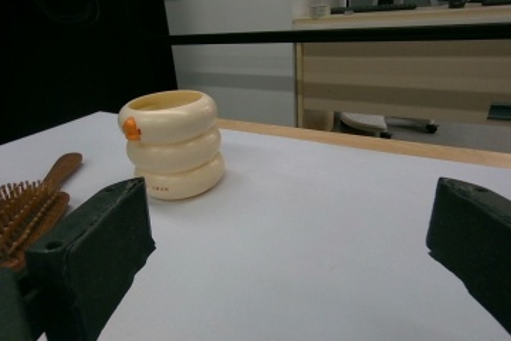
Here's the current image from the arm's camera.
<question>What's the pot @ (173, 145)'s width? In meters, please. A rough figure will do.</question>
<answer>around 0.10 meters</answer>
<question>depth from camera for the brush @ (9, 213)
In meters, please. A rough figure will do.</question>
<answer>around 0.27 meters</answer>
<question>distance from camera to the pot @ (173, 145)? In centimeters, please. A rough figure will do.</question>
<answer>around 30 centimeters</answer>
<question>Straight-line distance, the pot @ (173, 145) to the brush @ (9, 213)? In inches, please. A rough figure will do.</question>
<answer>around 6 inches</answer>
